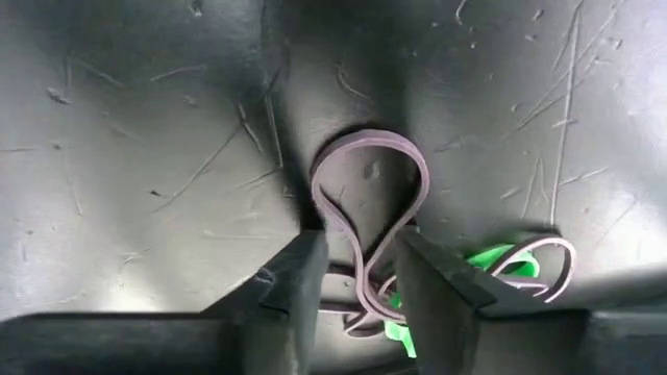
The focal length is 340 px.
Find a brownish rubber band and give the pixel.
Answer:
[367, 178]

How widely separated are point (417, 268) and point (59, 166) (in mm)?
99

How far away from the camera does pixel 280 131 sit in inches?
3.58

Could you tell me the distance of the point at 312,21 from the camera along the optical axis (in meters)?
0.074

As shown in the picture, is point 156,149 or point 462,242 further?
point 462,242

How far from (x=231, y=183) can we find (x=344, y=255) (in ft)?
0.165

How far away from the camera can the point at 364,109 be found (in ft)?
0.303

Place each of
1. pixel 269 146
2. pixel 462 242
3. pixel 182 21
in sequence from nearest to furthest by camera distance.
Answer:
pixel 182 21 < pixel 269 146 < pixel 462 242

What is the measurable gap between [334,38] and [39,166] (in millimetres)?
86

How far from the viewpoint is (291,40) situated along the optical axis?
76mm

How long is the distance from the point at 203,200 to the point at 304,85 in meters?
0.047

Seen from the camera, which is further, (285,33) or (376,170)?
(376,170)

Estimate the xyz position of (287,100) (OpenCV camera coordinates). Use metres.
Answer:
(-0.012, -0.022, 0.086)

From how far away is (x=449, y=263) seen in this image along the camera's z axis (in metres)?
0.078

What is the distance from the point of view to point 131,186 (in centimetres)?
9.7

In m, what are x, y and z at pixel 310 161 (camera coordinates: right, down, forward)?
(-0.007, -0.008, 0.098)

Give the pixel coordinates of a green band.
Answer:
(498,259)

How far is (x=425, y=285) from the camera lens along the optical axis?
8.0 cm

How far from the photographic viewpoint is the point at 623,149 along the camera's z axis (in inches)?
4.34
